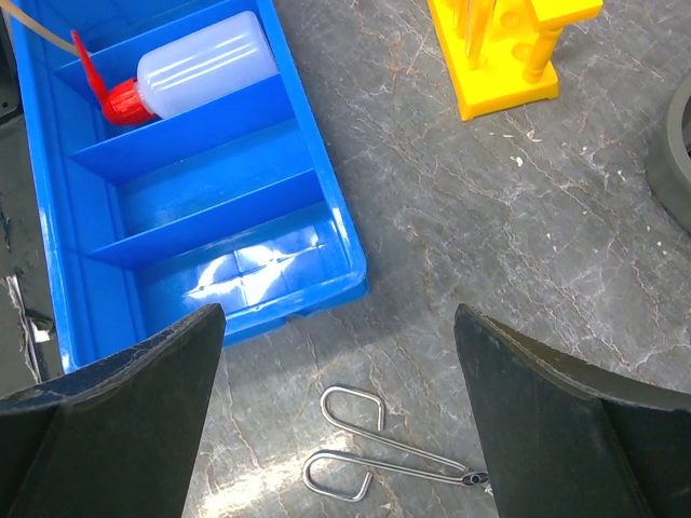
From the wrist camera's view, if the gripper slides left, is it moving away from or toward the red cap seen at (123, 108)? Toward.
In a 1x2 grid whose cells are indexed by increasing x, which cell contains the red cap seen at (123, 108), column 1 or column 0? Column 0.
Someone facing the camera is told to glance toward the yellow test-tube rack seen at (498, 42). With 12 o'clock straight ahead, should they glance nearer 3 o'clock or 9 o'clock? 9 o'clock.
